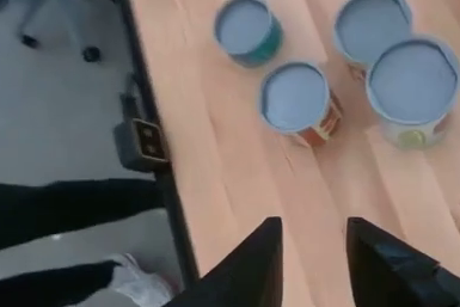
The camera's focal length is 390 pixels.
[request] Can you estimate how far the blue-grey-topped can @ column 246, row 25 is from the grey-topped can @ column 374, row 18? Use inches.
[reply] 5.2
